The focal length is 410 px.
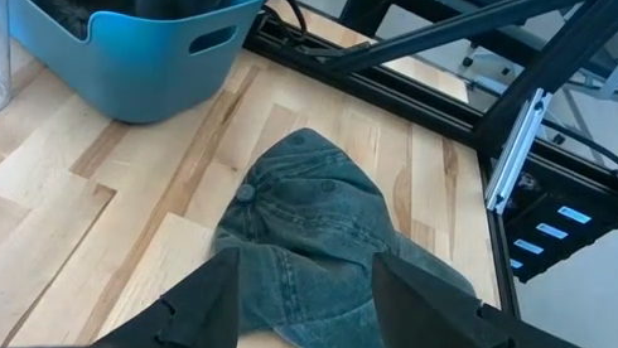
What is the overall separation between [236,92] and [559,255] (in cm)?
53.3

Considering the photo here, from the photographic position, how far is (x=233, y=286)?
0.283 feet

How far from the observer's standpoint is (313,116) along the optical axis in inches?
18.97

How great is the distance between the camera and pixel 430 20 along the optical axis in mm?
765

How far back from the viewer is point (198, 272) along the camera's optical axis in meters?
0.085

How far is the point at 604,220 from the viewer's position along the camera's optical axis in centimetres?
58.3

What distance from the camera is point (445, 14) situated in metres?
0.752

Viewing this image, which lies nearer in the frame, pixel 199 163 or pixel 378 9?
pixel 199 163

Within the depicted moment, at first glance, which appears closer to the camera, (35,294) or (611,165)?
(35,294)

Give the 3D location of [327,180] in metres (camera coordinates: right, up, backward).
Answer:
(0.014, -0.006, -0.341)

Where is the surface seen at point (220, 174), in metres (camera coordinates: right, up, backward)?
(-0.082, -0.001, -0.371)

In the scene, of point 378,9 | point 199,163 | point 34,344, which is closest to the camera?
point 34,344

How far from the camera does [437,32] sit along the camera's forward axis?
0.475m

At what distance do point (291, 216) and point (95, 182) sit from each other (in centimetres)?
16.2

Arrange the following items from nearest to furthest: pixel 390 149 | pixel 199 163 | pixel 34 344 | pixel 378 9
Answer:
1. pixel 34 344
2. pixel 199 163
3. pixel 390 149
4. pixel 378 9

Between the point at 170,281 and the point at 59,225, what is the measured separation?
0.091 meters

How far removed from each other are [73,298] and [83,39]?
0.677 feet

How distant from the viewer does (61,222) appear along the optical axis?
0.283 metres

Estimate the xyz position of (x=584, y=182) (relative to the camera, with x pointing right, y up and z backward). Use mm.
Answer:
(362, -12, -567)

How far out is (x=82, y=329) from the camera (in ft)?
0.798

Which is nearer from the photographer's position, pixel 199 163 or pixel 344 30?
pixel 199 163

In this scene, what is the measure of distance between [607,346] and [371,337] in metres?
1.752

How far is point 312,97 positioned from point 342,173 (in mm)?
187
